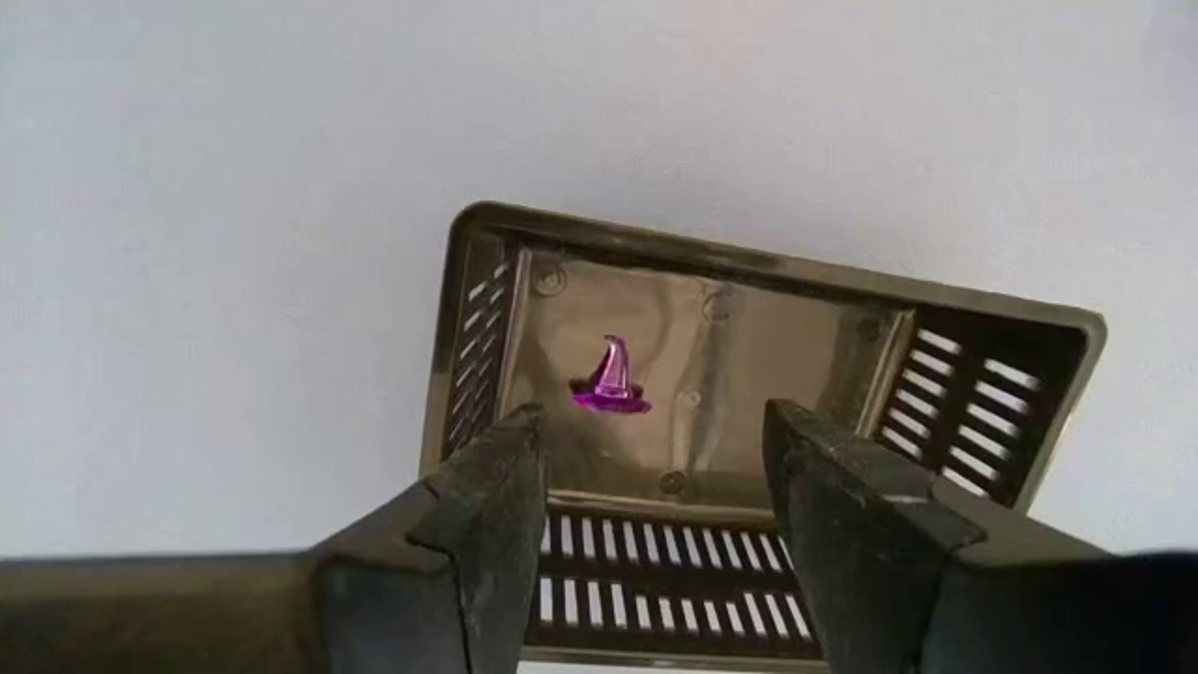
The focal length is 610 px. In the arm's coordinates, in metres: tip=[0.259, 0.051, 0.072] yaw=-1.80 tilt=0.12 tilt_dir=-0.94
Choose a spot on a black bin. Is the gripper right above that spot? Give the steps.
Black bin: pixel (976, 403)
Spot straight below the gripper: (614, 336)
Error right in the image ≈ 0.099 m
Error up in the image ≈ -0.014 m
Image right, in the arm's axes = (cos(yaw), sin(yaw)) = (cos(-1.80), sin(-1.80)) = (-0.227, -0.974)
Image up, in the arm's axes = (-sin(yaw), cos(yaw)) = (0.974, -0.227)
Move = error right × image right + error up × image up = 0.099 × (-0.227, -0.974) + (-0.014) × (0.974, -0.227) = (-0.036, -0.093) m
New position = tip + move = (0.259, 0.051) + (-0.036, -0.093) = (0.223, -0.042) m
Distance to move = √((-0.036)² + (-0.093)²) = 0.100 m
Lined up (within 0.02 m)? 0.100 ≥ 0.02, so no
